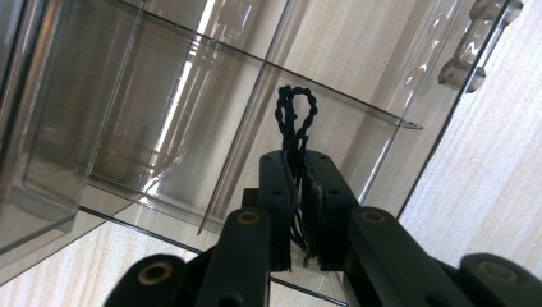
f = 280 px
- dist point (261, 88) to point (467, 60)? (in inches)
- 3.1 in
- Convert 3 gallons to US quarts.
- 12 quarts
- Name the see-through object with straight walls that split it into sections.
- A clear plastic divided container
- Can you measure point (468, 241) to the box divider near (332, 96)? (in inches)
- 3.7 in
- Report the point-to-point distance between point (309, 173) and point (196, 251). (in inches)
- 3.1 in
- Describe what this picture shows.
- A black gripper holds a looped, twisted dark cord above a clear plastic container with compartments on a light wood-grain surface.
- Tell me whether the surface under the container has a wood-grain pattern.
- Yes, the surface has a light wood-grain pattern.
